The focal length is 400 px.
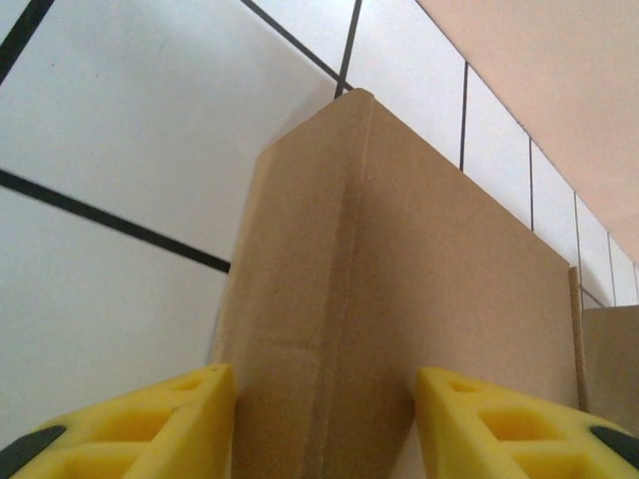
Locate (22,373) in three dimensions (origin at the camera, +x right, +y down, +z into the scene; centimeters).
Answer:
(-6.6, 2.9, 8.7)

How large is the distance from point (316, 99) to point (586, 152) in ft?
0.914

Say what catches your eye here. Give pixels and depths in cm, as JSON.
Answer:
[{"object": "box", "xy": [399, 279], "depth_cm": 9.8}]

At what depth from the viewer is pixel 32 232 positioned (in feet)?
0.305

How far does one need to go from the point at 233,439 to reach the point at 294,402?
0.023 m

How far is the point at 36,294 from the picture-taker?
9.1 cm

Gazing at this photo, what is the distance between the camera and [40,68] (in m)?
0.100

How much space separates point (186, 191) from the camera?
12.0cm

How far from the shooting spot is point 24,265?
0.091 metres

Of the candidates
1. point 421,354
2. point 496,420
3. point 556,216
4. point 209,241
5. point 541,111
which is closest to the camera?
point 496,420

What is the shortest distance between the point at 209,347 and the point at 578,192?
394 mm

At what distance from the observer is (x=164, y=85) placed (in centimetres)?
12.1

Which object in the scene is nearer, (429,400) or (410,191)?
(429,400)

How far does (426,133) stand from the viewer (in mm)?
218

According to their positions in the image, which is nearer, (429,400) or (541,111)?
(429,400)

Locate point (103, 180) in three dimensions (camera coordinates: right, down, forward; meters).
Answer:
(-0.057, -0.017, 0.105)

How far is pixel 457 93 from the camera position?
25.1cm

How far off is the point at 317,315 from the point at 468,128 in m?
0.215
